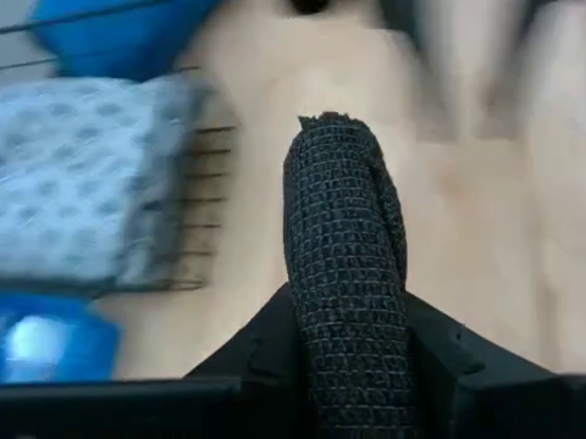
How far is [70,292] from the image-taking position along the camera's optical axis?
0.322 m

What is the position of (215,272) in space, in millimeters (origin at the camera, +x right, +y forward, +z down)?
(-65, 334, 45)

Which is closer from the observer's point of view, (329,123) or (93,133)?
(329,123)

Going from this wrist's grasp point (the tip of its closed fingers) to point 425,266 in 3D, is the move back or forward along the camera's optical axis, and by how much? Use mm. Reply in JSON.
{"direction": "forward", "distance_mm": 172}

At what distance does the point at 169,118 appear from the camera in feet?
1.041

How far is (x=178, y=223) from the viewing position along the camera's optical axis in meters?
0.346

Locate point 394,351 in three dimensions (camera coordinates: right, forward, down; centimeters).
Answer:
(1.8, 6.9, 2.3)

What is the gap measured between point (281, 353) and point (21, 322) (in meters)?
0.383

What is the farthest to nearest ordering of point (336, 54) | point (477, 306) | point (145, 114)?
point (336, 54), point (145, 114), point (477, 306)

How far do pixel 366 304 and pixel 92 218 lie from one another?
0.949 feet

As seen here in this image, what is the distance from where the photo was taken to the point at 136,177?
305 millimetres

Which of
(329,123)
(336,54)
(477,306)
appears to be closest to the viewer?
(329,123)

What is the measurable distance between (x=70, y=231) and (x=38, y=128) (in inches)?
4.09

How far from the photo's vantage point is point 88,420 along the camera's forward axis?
36 millimetres

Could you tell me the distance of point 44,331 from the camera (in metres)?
0.346

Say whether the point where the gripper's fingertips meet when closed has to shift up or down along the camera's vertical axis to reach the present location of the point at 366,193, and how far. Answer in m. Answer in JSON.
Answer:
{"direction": "up", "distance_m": 0.026}

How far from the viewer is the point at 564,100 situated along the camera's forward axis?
293 millimetres

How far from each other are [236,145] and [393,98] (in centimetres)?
15.0

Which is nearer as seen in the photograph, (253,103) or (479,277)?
(479,277)

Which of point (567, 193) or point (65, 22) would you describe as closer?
point (567, 193)

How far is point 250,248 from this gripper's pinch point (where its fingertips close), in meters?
0.228

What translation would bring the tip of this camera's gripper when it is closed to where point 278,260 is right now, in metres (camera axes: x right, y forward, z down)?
(-0.024, 0.211, 0.013)

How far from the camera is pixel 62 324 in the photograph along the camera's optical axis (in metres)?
0.343

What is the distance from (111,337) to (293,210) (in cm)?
31.1

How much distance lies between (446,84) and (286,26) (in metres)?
0.183

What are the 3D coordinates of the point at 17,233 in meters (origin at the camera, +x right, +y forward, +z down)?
(-0.228, 0.330, 0.012)

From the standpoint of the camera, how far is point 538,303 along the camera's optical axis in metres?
0.250
